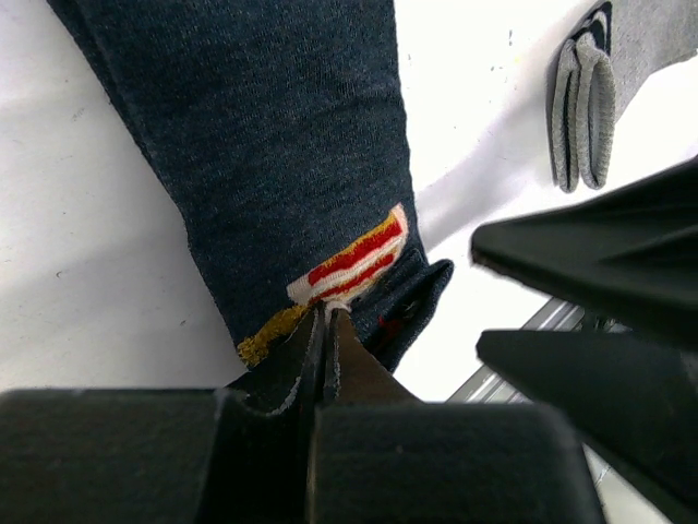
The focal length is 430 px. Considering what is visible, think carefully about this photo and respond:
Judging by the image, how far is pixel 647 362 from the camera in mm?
130

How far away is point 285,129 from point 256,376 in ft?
0.213

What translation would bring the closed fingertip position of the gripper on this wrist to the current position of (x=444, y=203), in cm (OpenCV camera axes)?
(4.8, -4.4, 3.8)

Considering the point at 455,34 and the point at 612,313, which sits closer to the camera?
the point at 612,313

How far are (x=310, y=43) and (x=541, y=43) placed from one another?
5.48 inches

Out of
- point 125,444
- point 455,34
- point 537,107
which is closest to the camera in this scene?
point 125,444

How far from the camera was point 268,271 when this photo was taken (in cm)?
12.5

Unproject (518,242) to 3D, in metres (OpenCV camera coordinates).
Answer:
(0.047, -0.006, 0.117)

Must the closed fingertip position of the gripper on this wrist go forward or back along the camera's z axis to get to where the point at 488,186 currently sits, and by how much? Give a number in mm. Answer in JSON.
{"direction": "forward", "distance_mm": 56}

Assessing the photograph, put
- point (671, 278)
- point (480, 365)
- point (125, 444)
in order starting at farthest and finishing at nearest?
1. point (480, 365)
2. point (671, 278)
3. point (125, 444)

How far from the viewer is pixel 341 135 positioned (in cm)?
12.4

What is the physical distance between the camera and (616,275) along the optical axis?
9.6 cm

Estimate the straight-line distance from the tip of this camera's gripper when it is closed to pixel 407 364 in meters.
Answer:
0.077

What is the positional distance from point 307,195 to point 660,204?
95 millimetres

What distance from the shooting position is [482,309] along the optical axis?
244 millimetres

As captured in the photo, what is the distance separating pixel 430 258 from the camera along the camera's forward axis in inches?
7.63

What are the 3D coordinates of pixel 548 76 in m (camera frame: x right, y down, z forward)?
(0.099, -0.093, 0.209)

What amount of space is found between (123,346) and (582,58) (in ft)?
0.711

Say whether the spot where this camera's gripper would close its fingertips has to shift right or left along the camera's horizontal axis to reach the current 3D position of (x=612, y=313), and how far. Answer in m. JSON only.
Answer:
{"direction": "right", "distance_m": 0.066}

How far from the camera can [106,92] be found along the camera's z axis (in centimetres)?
9.4

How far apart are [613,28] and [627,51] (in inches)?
1.22

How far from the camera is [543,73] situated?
20.5cm

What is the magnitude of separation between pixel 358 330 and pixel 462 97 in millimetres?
103

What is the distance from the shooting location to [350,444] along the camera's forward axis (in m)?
0.032

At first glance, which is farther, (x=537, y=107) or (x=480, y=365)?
(x=480, y=365)

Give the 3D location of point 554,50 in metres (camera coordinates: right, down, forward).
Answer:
(0.101, -0.104, 0.205)

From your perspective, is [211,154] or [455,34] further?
[455,34]
